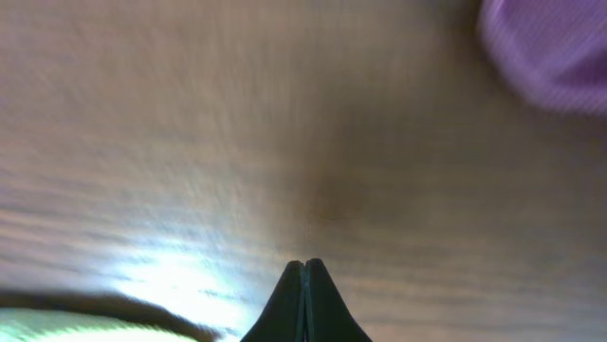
In this picture, how far from the camera is the purple cloth at pixel (x=556, y=47)?
1: 8 inches 2: 5 inches 3: 13 inches
Answer: 2: 5 inches
Tell me how far into the scene the spot at (x=590, y=169) sits, measured from the camera.
1: 20 inches 2: 39 inches 3: 5 inches 4: 10 inches
Answer: 3: 5 inches
Range to the spot at (x=105, y=139)?
1: 12 inches 2: 8 inches 3: 5 inches
Answer: 3: 5 inches
